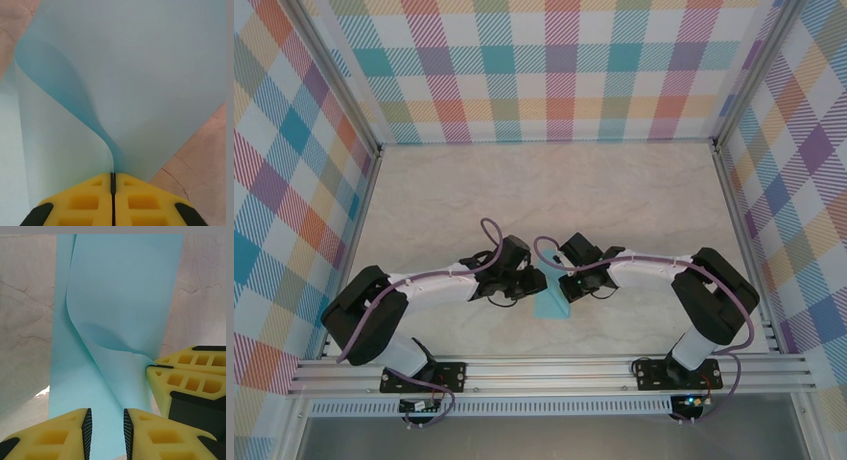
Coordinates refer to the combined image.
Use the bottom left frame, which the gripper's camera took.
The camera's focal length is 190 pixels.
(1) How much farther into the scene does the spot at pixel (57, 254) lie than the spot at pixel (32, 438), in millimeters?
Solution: 31
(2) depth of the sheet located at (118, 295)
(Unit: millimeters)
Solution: 122
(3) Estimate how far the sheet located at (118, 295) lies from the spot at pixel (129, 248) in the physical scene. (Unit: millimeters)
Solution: 31
